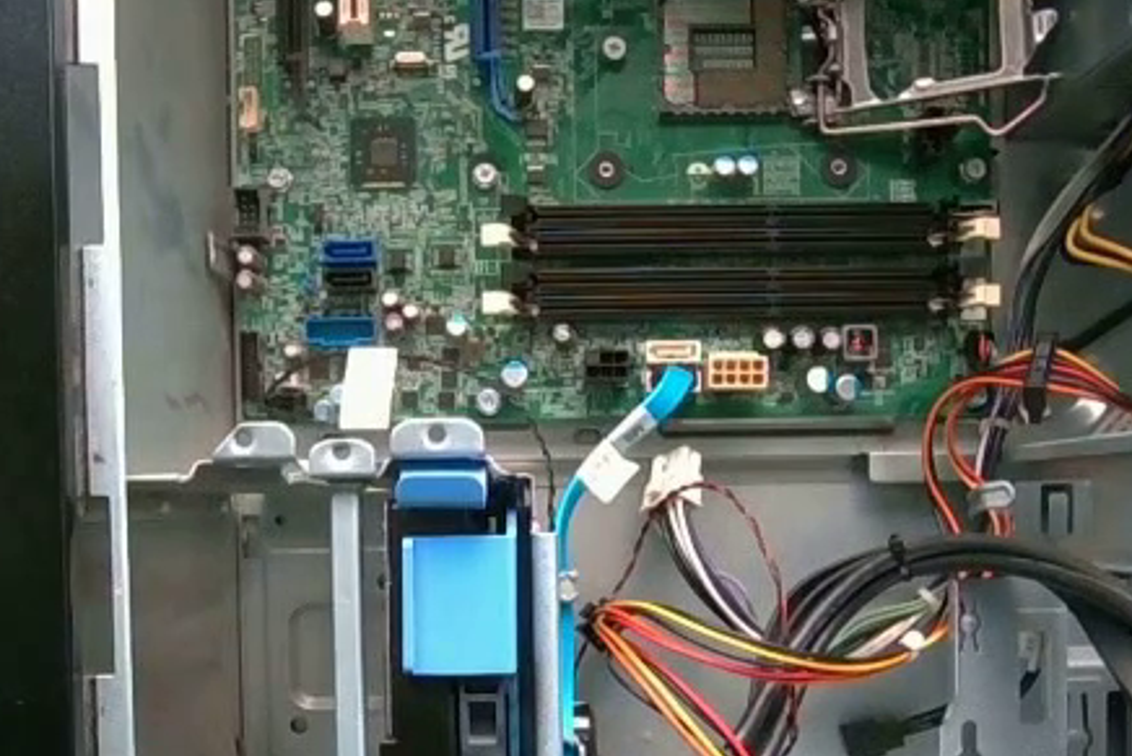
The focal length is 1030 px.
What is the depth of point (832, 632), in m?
0.299
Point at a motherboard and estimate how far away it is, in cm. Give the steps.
Pixel: (541, 164)
Edges: (234, 161), (990, 161)
Apparent size = 990 − 234 = 756 px
Real size ≈ 24.3 cm
Depth = focal length × real size ÷ apparent size = 1030 × 24.3 ÷ 756 = 33.1 cm
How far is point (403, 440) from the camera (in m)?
0.190
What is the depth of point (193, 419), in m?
0.295
